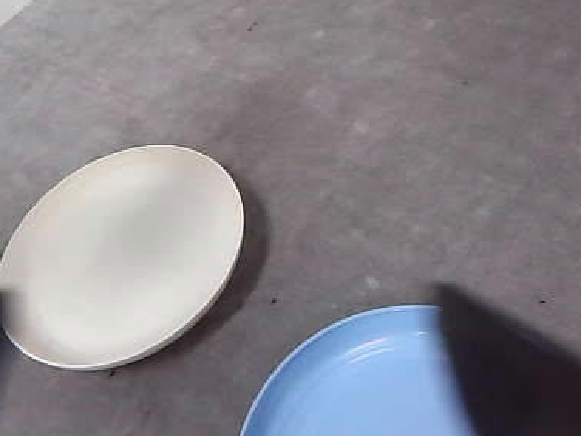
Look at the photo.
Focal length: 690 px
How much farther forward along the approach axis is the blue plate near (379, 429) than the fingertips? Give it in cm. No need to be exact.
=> about 20 centimetres
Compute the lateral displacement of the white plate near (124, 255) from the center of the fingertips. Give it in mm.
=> left 76 millimetres
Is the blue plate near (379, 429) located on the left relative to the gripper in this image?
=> no
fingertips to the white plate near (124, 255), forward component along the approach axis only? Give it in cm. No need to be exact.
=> about 37 centimetres
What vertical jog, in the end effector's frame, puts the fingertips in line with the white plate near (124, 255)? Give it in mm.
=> down 211 millimetres
